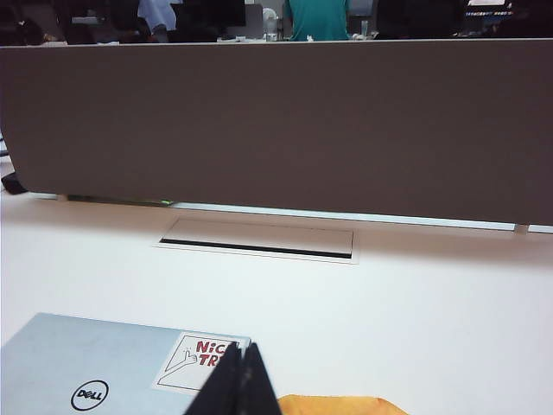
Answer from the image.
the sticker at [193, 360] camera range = 49.0 cm.
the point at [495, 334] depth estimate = 53.7 cm.
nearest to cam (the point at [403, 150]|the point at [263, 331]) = The point at [263, 331].
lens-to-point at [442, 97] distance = 64.3 cm.
